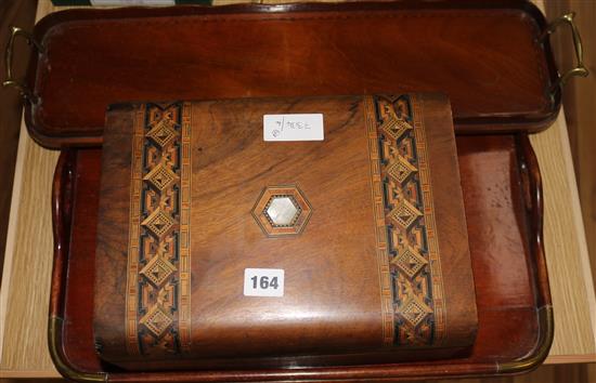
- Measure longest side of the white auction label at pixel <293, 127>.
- About 0.049 m
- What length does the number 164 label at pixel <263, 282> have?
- About 0.031 m
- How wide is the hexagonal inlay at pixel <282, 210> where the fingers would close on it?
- About 0.047 m
